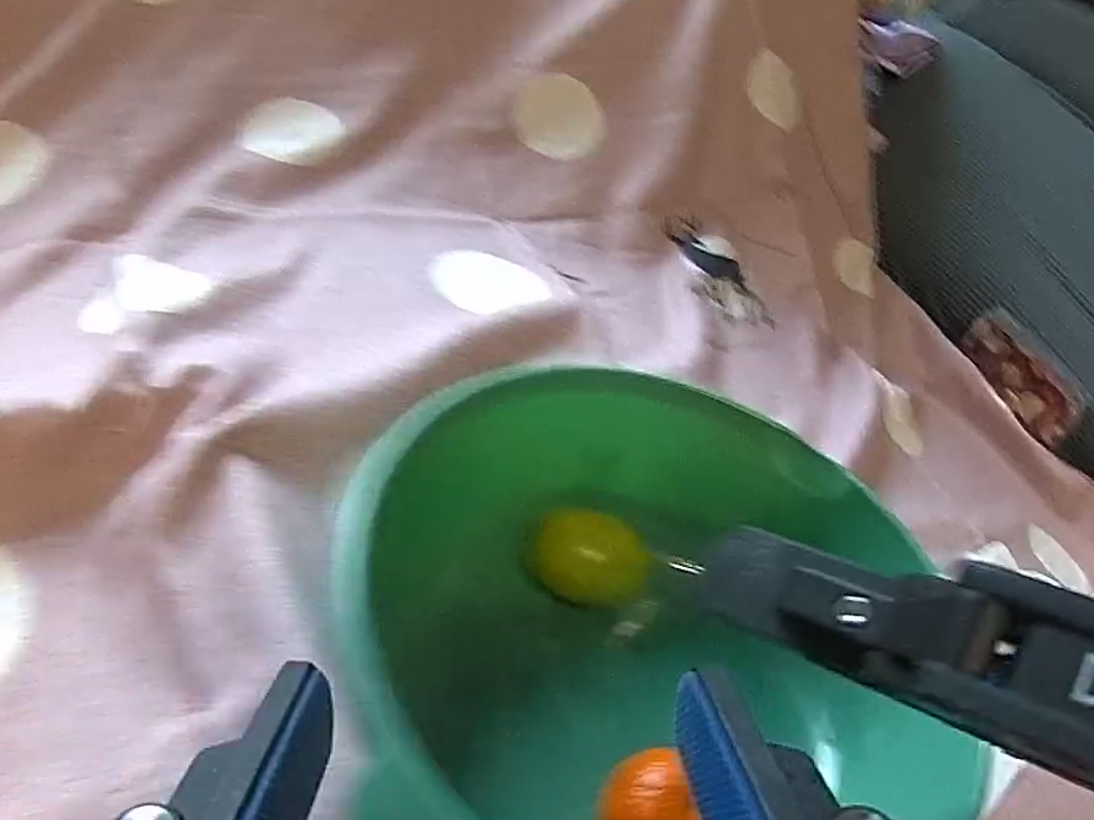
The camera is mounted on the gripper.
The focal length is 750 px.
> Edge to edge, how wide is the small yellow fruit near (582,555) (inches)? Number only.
1.9
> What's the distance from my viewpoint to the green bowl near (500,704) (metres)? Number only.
0.241
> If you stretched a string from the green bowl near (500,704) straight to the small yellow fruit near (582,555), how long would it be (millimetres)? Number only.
64
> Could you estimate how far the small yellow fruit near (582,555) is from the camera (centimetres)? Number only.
27.3
